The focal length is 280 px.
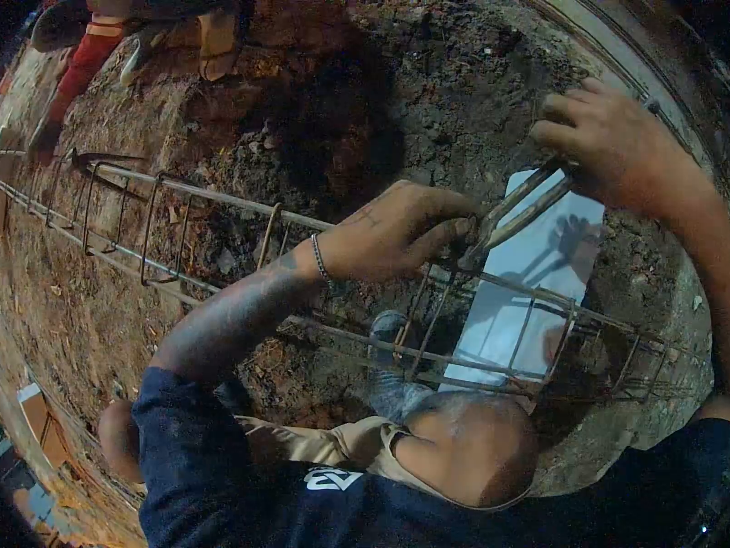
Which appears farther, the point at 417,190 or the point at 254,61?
the point at 254,61

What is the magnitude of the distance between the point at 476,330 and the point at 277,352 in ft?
1.390

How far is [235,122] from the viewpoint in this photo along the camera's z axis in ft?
1.682

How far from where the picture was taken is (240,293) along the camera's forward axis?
21.0 cm

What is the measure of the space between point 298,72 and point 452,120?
34.8 cm

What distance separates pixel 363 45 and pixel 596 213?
57.5 cm

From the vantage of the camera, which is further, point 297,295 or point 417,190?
point 297,295

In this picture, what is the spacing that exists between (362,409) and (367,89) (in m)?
0.713

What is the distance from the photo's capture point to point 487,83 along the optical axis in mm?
482

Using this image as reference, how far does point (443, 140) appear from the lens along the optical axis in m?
0.496

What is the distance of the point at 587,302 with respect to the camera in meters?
0.566

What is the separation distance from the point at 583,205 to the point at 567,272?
0.382 ft

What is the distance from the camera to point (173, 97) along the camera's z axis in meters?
0.503

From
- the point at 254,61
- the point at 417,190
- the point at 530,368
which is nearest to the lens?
the point at 417,190

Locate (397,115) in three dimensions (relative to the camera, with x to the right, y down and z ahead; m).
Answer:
(0.062, -0.315, 0.491)

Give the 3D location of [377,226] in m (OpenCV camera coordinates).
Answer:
(0.009, -0.034, 0.199)

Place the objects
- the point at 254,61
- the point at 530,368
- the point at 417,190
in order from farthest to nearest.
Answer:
1. the point at 254,61
2. the point at 530,368
3. the point at 417,190

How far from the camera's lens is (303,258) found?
211 millimetres

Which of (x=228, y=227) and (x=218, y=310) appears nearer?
(x=218, y=310)

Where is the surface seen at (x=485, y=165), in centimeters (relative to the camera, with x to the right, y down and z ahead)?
(24.6, -22.5, 51.2)

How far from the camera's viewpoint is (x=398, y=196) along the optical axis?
20.2 cm

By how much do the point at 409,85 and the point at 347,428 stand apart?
67.6 centimetres

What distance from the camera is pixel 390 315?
1.658 feet
